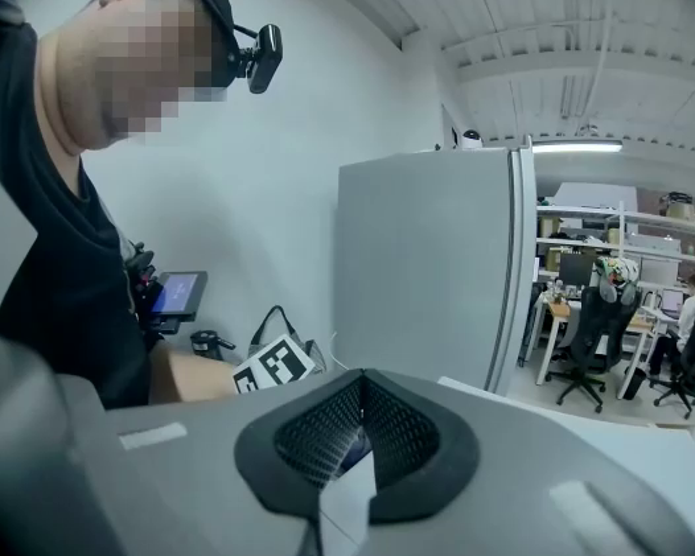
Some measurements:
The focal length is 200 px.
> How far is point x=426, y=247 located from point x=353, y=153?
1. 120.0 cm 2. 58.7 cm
2. 58.7 cm
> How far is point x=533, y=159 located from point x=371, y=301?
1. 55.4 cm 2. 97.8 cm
1. 55.4 cm
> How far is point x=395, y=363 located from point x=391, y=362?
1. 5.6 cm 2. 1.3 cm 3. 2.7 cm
2. 1.3 cm
